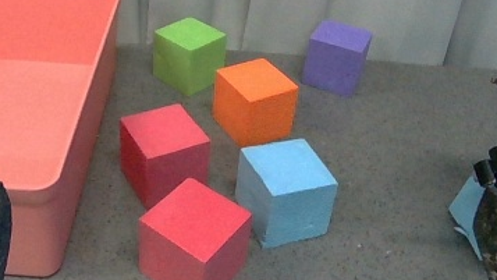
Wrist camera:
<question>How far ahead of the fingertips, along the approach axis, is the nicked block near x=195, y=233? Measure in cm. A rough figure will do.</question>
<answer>21 cm</answer>
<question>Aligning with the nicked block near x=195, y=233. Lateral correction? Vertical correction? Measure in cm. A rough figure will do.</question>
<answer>0 cm left / 20 cm down</answer>
